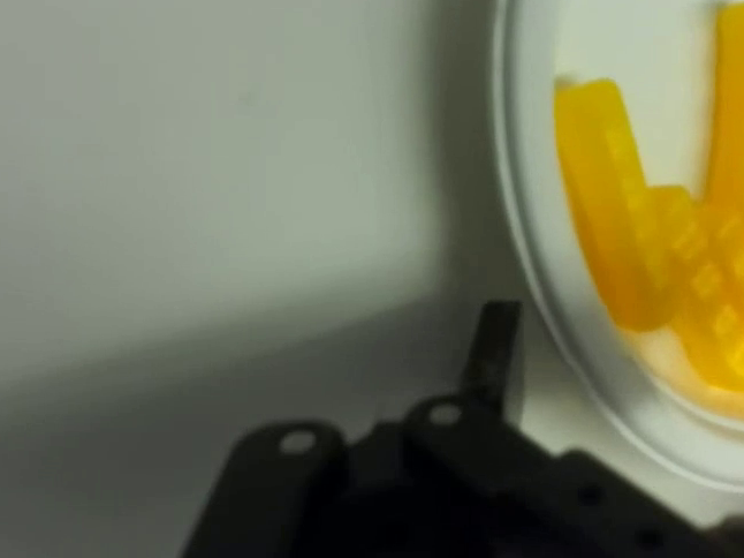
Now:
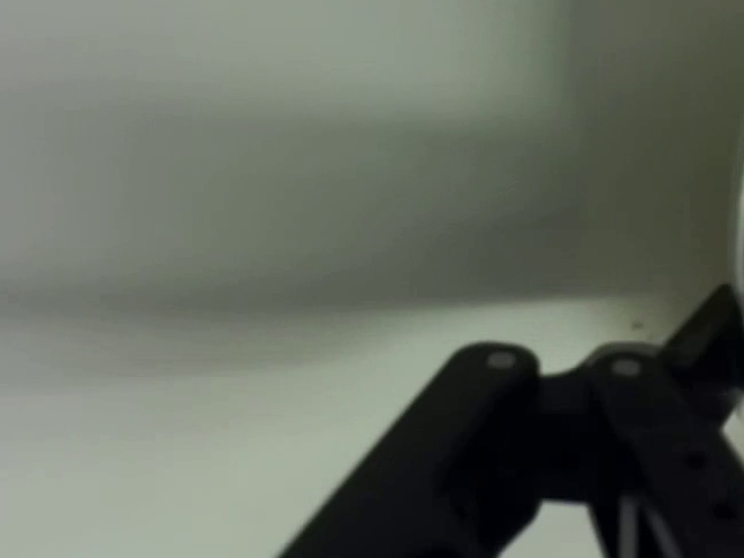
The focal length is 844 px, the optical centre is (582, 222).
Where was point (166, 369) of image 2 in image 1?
out of view
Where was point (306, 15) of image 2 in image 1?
[240, 234]
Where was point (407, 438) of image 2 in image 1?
on the gripper
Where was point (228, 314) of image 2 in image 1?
out of view
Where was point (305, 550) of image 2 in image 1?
on the gripper
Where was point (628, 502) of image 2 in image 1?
on the gripper
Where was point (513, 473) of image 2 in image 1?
on the gripper
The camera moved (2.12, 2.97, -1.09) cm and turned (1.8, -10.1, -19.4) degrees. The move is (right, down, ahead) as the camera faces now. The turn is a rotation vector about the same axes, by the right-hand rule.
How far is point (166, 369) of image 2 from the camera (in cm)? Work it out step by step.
In image 1: out of view, so can't triangulate
Depth ≈ 15.5 cm
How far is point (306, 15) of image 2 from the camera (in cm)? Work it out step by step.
In image 1: (240, 234)
Lens distortion: small
Corrected for the turn = (240, 234) rotated by (-1.8, 10.1, 19.4) degrees = (411, 175)
Parallax in y = 175 - 15 = 160 px
Pixels from centre = 175 - 222 = -47 px
Depth = (focal length * move down - pixels from centre * move ahead) / parallax = (844 * 2.97 - (-47) * (-1.09)) / 160 = (2506.68 - 51.23) / 160 = 2455.45 / 160 = 15.3 cm
